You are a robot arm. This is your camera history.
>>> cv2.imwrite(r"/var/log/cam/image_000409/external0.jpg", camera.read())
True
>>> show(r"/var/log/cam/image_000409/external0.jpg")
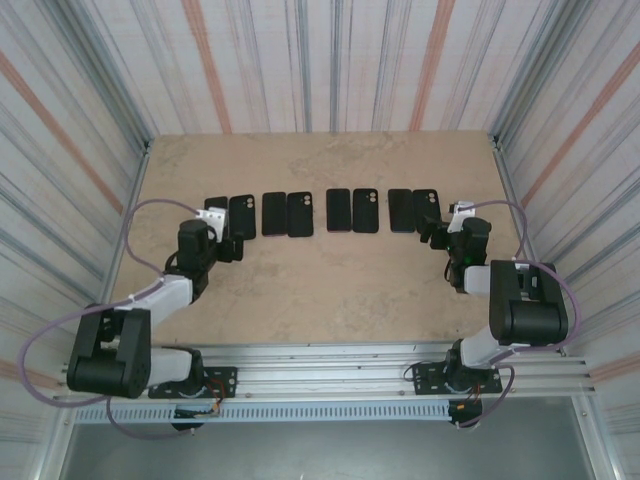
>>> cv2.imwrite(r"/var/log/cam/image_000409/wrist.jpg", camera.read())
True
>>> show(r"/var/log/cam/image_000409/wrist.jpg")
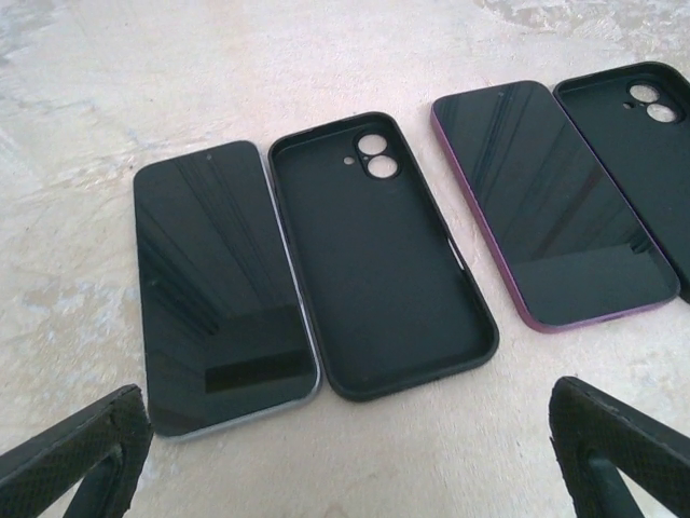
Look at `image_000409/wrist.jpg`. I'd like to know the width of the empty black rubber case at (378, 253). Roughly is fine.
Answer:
About 8 centimetres.
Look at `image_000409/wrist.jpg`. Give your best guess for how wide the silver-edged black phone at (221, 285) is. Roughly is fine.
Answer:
About 7 centimetres.
